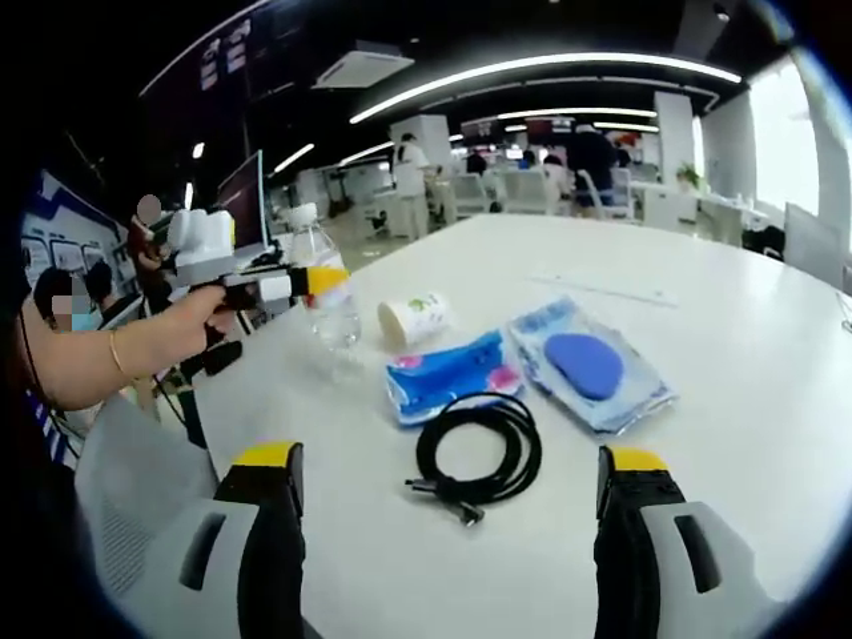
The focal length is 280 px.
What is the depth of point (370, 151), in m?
4.940
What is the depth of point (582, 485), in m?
0.177
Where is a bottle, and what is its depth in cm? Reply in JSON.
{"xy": [336, 322], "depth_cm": 30.2}
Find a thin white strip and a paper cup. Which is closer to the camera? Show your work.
Thin white strip: pixel (374, 149), depth ≈ 496.2 cm
Paper cup: pixel (409, 320), depth ≈ 35.1 cm
Comparison: 35.1 < 496.2
Answer: paper cup
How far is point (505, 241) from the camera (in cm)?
73.4
